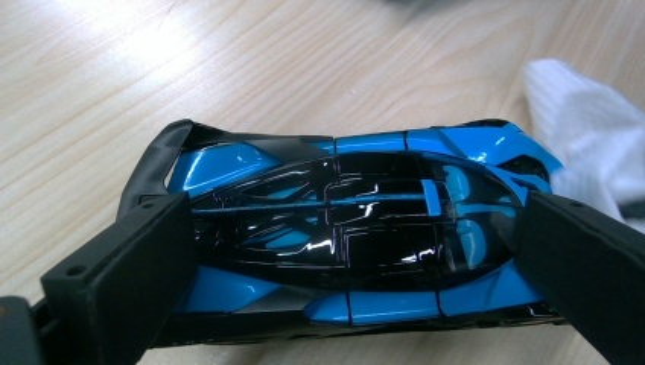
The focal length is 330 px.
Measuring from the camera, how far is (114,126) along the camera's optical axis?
6.05 inches

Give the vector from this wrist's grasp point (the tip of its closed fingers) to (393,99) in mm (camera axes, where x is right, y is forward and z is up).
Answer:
(24, 44, 47)

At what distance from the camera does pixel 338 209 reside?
0.096 metres

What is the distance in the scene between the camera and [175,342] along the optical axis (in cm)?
8.2

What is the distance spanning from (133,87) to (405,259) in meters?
0.156

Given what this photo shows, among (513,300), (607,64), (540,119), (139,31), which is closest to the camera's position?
(513,300)

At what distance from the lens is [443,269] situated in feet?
0.298

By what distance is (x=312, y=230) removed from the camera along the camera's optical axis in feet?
0.311

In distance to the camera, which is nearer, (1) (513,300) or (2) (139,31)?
(1) (513,300)

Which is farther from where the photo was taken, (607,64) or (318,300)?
(607,64)

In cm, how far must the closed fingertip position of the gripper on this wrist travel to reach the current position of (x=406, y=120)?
5.9

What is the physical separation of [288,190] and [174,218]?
0.035 meters

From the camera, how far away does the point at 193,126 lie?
0.108m

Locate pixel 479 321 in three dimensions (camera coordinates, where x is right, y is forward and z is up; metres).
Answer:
(0.044, 0.092, -0.039)

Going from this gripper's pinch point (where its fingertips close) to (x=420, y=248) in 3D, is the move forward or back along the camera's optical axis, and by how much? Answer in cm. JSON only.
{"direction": "back", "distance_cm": 2.2}

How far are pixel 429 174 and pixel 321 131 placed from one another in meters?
0.061

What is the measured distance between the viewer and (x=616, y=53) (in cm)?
16.8

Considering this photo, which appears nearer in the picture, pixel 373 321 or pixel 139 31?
pixel 373 321

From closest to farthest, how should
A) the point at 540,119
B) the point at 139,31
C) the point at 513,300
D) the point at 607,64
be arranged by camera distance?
the point at 513,300 < the point at 540,119 < the point at 607,64 < the point at 139,31

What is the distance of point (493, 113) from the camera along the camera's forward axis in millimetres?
151

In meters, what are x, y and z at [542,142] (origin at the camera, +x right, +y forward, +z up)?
(0.091, 0.136, 0.017)

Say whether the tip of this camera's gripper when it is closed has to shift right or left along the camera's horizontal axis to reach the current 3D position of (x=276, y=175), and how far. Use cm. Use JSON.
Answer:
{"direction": "left", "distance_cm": 2.4}

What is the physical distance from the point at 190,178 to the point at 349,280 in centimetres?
5.7

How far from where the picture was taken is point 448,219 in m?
0.094

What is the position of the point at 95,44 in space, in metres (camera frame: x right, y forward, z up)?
(-0.126, 0.182, 0.077)

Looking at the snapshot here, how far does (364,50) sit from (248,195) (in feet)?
0.369
